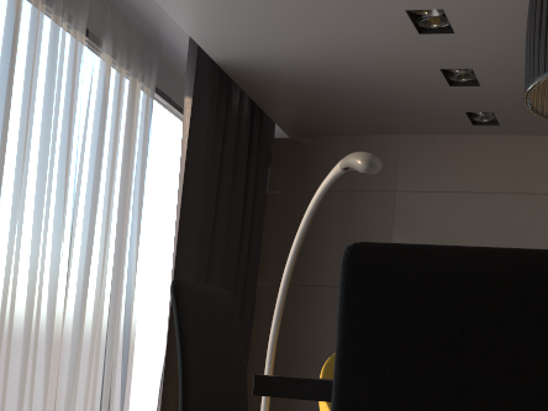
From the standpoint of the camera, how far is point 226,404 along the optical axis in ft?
8.49

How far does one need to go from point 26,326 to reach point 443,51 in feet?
8.43

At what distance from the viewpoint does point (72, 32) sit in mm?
5569

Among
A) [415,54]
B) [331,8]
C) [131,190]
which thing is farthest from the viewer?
[131,190]

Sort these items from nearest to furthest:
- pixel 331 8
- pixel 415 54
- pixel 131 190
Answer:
1. pixel 331 8
2. pixel 415 54
3. pixel 131 190

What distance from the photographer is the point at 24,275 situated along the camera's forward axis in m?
5.17

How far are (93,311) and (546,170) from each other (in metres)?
3.30

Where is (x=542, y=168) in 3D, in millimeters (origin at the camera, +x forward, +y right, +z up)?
(7422, 1827, 249)

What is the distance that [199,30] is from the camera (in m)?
5.77

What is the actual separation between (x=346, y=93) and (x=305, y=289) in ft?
5.71

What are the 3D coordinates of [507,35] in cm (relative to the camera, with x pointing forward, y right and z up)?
(543, 115, 84)

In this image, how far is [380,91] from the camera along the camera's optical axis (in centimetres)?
669

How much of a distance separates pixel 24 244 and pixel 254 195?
9.37ft

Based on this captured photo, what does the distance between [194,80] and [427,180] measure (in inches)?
78.2

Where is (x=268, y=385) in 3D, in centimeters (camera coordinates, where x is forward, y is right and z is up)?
(202, -1, -34)

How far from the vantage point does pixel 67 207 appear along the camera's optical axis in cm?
563

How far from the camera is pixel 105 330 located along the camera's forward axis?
20.3 ft

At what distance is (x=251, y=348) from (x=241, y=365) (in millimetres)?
5366

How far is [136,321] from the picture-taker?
666cm

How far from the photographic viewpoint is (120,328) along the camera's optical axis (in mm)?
6433

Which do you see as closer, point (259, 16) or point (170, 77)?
point (259, 16)

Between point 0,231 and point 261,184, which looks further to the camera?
point 261,184

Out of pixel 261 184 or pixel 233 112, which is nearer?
pixel 233 112
